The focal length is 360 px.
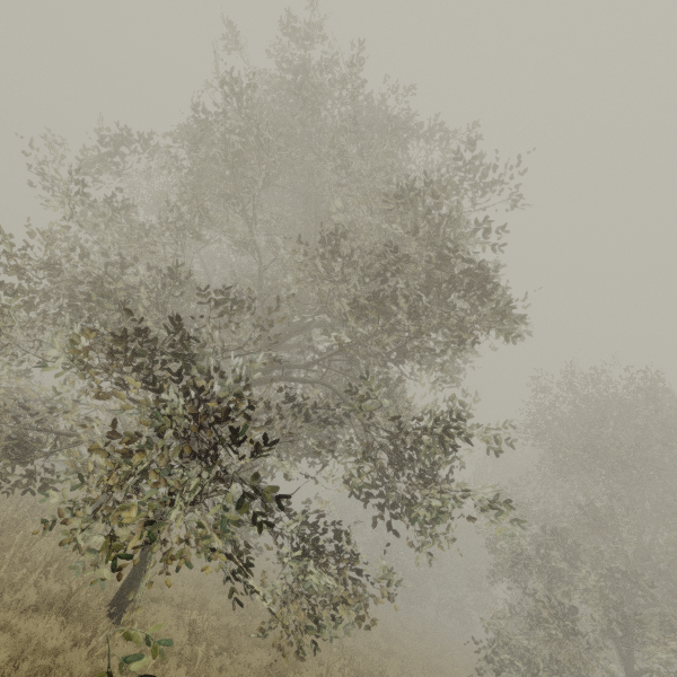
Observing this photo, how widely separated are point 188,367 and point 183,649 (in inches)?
261

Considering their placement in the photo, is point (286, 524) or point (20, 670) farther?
point (286, 524)

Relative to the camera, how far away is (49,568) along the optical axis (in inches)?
304

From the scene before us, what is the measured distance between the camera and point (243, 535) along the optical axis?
13661 millimetres

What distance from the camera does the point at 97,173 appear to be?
34.4 feet

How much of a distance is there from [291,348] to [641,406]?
14.2 meters

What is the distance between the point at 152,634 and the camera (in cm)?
749

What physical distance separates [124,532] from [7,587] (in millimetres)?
6284

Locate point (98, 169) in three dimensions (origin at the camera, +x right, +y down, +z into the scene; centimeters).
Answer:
(-645, -453, 975)

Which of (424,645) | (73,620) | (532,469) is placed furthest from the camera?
(532,469)

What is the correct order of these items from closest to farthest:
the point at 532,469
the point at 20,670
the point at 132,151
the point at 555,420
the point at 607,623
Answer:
the point at 20,670, the point at 132,151, the point at 607,623, the point at 555,420, the point at 532,469

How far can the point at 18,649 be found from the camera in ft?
17.0

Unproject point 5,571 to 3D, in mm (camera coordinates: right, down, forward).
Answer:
(-6481, 4525, 6949)

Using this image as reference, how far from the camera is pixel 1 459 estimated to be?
25.4ft

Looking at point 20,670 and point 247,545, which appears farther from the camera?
point 247,545

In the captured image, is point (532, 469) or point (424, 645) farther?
point (532, 469)

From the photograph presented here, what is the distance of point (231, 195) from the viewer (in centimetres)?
959

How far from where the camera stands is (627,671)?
497 inches

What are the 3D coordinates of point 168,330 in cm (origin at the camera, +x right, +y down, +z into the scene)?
(-236, -12, 500)

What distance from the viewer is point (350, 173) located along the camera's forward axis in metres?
9.50

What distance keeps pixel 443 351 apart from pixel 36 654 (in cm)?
824

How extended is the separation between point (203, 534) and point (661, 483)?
19487 mm
